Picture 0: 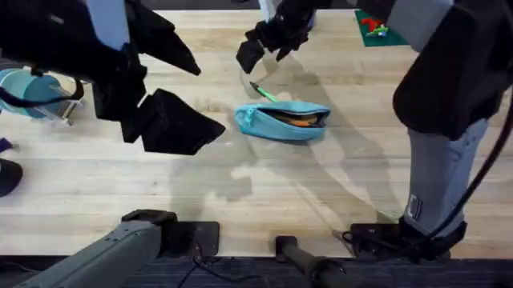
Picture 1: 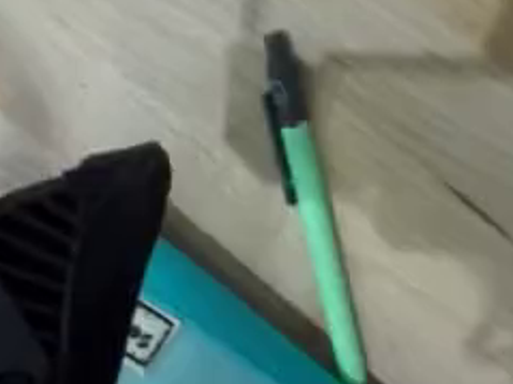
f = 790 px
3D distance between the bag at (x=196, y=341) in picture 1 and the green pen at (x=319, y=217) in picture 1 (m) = 0.06
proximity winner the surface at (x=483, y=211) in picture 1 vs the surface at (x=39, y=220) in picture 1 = surface at (x=39, y=220) in picture 1
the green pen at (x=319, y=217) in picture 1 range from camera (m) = 0.29
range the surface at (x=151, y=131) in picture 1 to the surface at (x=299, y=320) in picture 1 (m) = 0.09
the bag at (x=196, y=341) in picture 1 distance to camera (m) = 0.29
